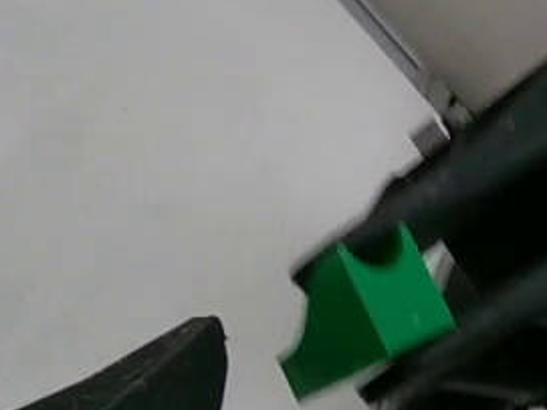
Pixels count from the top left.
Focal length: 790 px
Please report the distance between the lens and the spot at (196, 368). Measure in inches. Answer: Approximately 5.4 inches
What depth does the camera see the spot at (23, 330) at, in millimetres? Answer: Approximately 382 millimetres
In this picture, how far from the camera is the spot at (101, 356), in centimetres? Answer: Approximately 39.8 centimetres
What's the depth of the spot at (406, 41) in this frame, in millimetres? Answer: Approximately 722 millimetres
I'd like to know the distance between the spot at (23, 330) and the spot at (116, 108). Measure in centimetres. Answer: Approximately 14.2 centimetres
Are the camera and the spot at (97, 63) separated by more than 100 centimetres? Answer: No
